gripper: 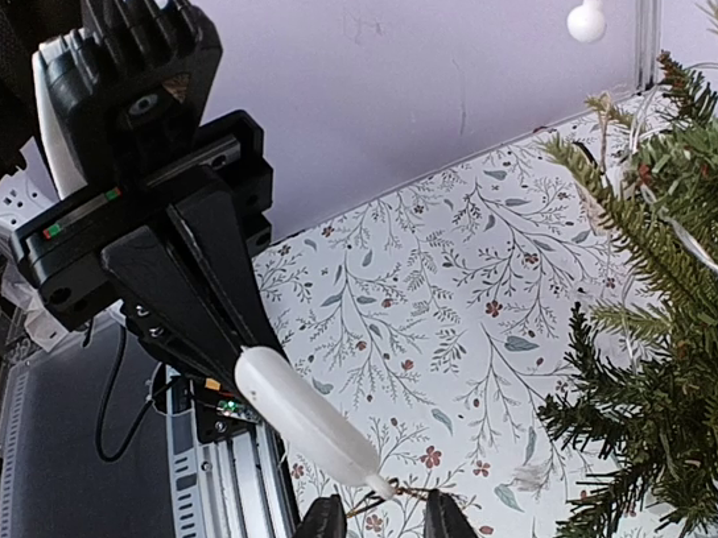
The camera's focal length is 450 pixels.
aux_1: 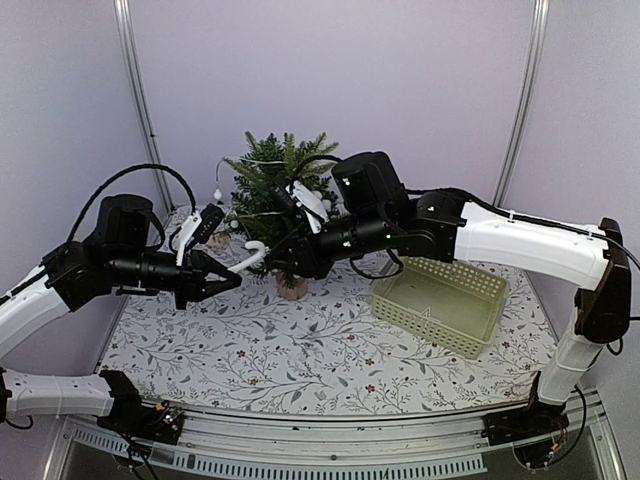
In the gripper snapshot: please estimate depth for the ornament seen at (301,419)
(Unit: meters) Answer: The range from the camera to the ornament seen at (301,419) is 0.076 metres.
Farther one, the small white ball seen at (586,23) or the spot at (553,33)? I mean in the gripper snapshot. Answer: Between the small white ball seen at (586,23) and the spot at (553,33), the greater distance from the camera belongs to the spot at (553,33).
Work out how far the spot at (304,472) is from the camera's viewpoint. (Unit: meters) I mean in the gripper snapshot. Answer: The distance from the camera to the spot at (304,472) is 0.395 metres.
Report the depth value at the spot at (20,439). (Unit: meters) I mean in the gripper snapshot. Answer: The depth of the spot at (20,439) is 0.544 metres.
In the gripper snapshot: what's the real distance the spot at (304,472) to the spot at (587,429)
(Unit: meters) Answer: From the spot at (304,472) to the spot at (587,429) it is 0.301 metres.
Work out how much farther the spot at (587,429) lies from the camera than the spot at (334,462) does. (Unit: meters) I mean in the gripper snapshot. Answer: The range offset of the spot at (587,429) beyond the spot at (334,462) is 0.089 metres.
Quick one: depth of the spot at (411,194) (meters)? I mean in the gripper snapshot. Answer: Along the camera's viewing axis, the spot at (411,194) is 0.591 metres out.
